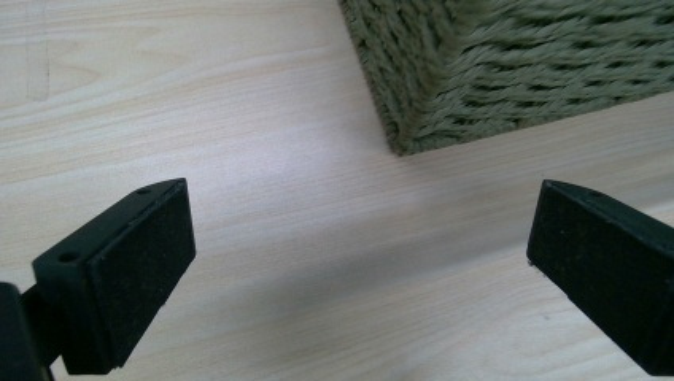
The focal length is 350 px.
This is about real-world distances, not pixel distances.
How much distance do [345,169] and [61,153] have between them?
125 mm

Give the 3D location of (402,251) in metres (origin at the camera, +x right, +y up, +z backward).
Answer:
(0.027, -0.025, -0.144)

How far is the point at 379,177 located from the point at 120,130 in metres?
0.12

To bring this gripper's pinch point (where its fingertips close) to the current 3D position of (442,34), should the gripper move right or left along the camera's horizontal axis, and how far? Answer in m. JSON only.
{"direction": "right", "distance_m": 0.020}

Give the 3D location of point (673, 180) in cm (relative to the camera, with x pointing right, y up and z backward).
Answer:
(15.9, 0.5, -16.2)

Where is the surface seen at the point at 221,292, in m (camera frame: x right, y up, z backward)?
(-0.045, -0.040, -0.135)

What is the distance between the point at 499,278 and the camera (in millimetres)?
143

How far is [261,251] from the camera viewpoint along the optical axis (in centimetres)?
14.1

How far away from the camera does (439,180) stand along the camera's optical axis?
0.16 metres

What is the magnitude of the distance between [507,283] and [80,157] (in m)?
0.19

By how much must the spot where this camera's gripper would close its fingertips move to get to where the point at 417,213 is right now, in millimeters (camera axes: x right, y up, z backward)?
(25, -8, -39)

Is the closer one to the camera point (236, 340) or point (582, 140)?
point (236, 340)

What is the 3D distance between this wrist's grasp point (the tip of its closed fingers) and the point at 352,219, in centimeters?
3.7

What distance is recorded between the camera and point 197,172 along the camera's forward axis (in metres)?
0.15

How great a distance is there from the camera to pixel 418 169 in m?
0.16

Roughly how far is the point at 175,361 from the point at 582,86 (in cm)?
19.3

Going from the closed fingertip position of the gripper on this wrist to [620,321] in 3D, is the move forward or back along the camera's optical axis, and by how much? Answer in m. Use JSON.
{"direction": "back", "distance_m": 0.044}

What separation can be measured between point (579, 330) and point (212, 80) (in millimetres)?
194

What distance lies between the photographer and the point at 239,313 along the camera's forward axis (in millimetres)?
133

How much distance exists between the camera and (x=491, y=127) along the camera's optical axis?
15.5cm

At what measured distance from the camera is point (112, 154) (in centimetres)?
15.1

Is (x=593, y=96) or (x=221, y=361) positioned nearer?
(x=221, y=361)

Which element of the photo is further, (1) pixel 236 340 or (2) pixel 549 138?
(2) pixel 549 138

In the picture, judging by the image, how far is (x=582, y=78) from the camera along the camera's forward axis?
5.33 inches

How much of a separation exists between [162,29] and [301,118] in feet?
0.29
